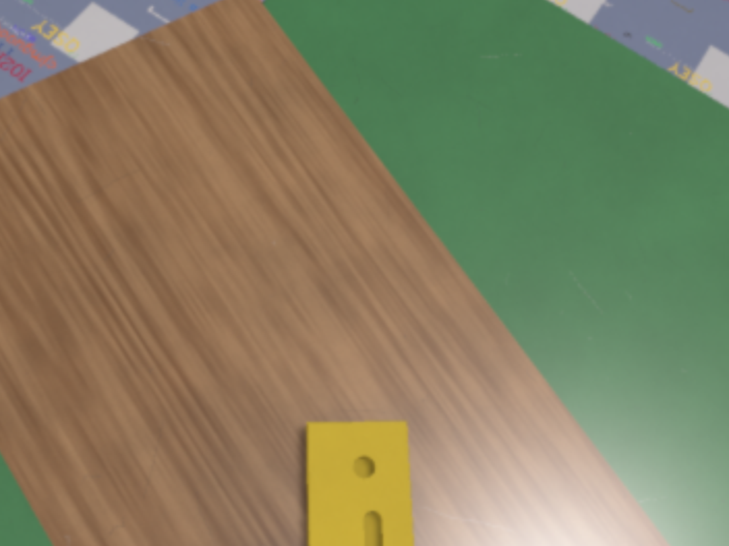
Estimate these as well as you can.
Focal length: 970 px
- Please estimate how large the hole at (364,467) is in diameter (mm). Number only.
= 10
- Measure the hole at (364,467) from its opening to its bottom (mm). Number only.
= 5
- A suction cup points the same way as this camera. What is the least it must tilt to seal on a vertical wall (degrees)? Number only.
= 66
